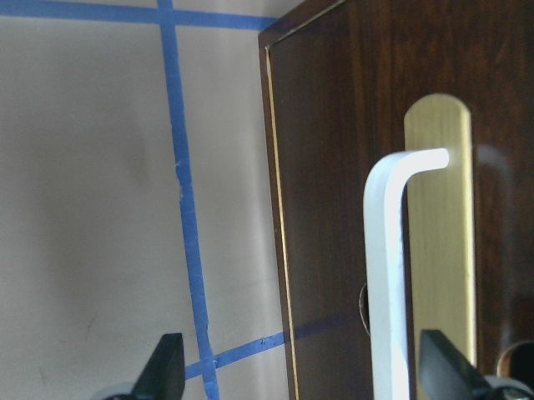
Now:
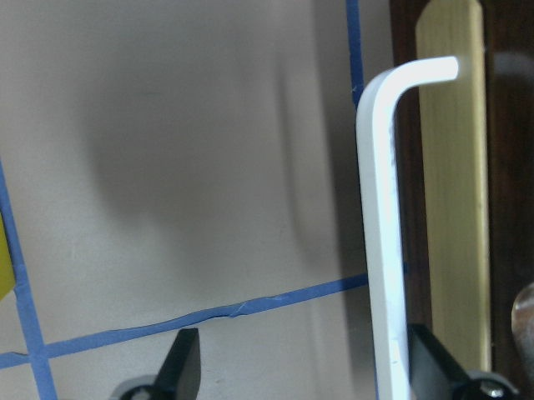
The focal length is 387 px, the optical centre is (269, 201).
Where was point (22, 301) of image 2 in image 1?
out of view
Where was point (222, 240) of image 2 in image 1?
[10, 342]
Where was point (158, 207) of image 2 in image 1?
out of view
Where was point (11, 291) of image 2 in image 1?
out of view
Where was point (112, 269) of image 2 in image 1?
out of view
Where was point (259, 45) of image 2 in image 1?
[57, 116]
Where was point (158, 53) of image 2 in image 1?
out of view
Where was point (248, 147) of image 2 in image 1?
[44, 230]
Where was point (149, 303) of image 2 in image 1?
out of view
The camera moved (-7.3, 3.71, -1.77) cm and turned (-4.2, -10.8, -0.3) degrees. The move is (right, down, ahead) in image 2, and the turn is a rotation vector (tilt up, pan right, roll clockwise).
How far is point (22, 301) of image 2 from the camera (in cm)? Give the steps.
In image 1: out of view, so can't triangulate
Depth by eye: about 24.2 cm
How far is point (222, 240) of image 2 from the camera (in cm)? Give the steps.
In image 1: (10, 342)
Lens distortion: small
Corrected for the turn = (10, 342) rotated by (4.2, 10.8, 0.3) degrees = (108, 298)
Parallax in x = 108 - 222 = -114 px
Pixels from centre = 108 - 269 = -161 px
Depth = (focal length * move right - pixels from centre * move ahead) / parallax = (387 * (-7.3) - (-161) * (-1.77)) / (-114) = (-2825.1 - 284.97) / (-114) = -3110.07 / (-114) = 27.3 cm
